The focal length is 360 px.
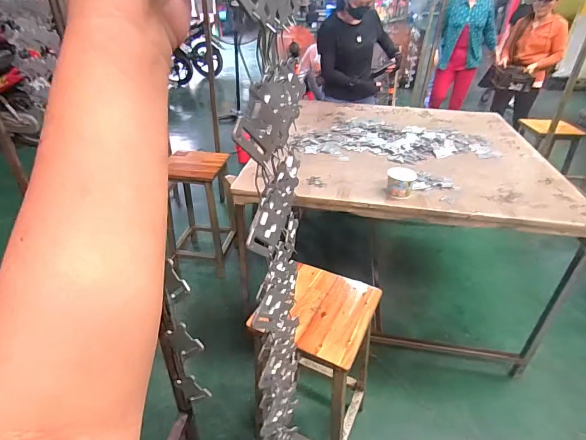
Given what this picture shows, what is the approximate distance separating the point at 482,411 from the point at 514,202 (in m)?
0.81

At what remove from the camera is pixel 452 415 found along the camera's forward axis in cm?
140.3

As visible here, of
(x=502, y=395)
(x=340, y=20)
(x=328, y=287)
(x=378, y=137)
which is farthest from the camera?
(x=340, y=20)

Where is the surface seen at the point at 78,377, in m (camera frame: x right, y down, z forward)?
(-0.105, 0.076, 0.176)

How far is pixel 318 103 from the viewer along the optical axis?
7.344 feet

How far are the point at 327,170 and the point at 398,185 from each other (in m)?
0.30

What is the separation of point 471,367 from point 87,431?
168.4 centimetres

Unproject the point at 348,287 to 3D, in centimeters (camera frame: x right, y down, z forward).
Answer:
(16.9, 20.5, 111.0)

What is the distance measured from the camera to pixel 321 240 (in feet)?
7.54

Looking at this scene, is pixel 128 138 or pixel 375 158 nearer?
pixel 128 138

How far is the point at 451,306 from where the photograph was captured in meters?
1.83

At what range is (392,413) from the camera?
1.45 metres

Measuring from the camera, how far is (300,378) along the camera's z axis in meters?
1.46

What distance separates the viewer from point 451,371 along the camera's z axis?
154.3 cm

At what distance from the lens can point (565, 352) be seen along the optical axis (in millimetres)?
1673

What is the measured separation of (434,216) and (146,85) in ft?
3.81

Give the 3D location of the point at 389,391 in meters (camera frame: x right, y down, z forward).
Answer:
(0.405, 0.718, 1.521)

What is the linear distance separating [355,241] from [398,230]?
17.85 inches

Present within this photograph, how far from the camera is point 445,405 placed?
1440 mm

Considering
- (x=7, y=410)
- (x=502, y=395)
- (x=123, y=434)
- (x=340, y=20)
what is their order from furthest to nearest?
1. (x=340, y=20)
2. (x=502, y=395)
3. (x=123, y=434)
4. (x=7, y=410)

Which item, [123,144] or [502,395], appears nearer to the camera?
[123,144]

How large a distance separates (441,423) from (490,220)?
0.81 metres

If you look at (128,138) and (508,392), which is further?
(508,392)
